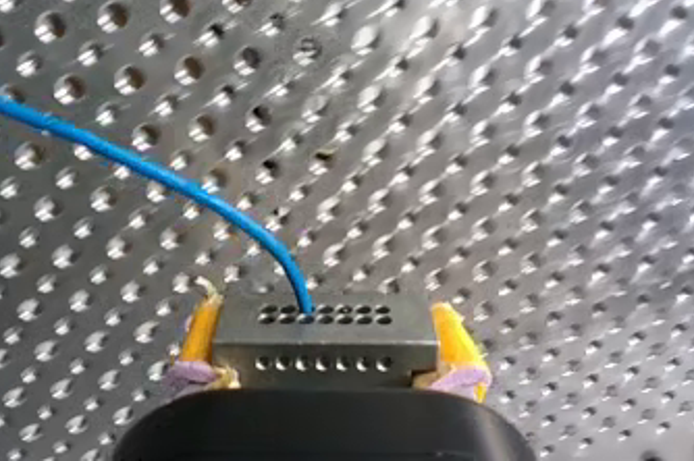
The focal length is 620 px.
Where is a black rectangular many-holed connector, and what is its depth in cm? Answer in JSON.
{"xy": [360, 343], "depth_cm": 11.4}
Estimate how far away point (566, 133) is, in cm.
23.7
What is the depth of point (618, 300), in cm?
27.5
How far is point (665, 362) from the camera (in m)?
0.29
